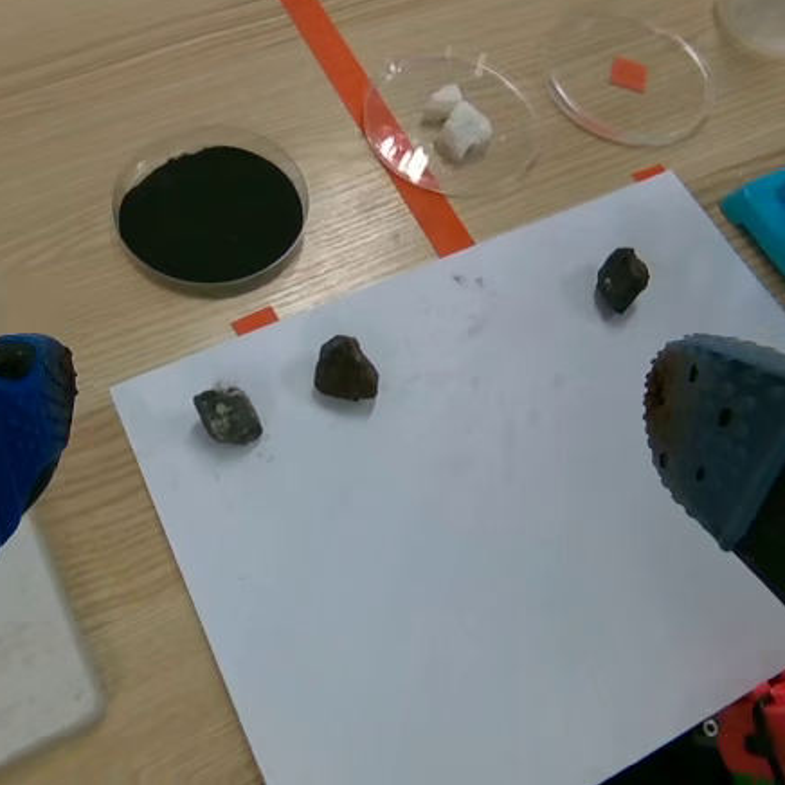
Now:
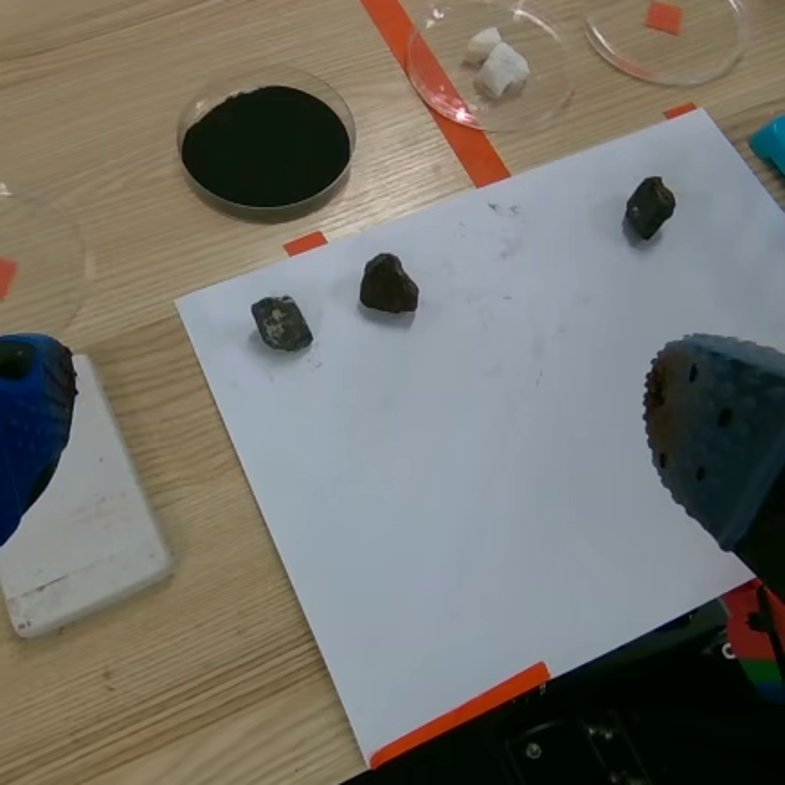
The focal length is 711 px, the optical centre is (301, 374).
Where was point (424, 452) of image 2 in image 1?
[386, 559]
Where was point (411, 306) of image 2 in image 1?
[370, 393]
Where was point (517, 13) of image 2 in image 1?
[478, 68]
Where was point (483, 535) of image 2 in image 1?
[453, 653]
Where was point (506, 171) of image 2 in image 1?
[470, 239]
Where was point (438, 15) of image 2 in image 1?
[395, 70]
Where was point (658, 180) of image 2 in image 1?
[630, 252]
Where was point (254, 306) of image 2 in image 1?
[197, 398]
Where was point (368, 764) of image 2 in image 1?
out of view
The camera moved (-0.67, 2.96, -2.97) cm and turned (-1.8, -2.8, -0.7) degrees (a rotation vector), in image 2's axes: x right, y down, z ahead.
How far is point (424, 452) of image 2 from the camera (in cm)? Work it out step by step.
Match in image 1: (386, 559)
Lens distortion: small
With the camera's turn undone = (386, 559) rotated by (1.8, 2.8, 0.7) degrees = (419, 538)
Disparity in y = 538 - 452 = 86 px
Pixels from centre = 538 - 374 = 164 px
Depth = (focal length * move down - pixels from centre * move ahead) / disparity = (711 * 2.96 - 164 * (-2.97)) / 86 = (2104.56 - (-487.08)) / 86 = 2591.64 / 86 = 30.1 cm
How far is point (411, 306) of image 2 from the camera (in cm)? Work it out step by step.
Match in image 1: (370, 393)
Lens distortion: small
With the camera's turn undone = (370, 393) rotated by (1.8, 2.8, 0.7) degrees = (405, 372)
Disparity in y = 372 - 306 = 66 px
Pixels from centre = 372 - 374 = -2 px
Depth = (focal length * move down - pixels from centre * move ahead) / disparity = (711 * 2.96 - (-2) * (-2.97)) / 66 = (2104.56 - 5.94) / 66 = 2098.62 / 66 = 31.8 cm
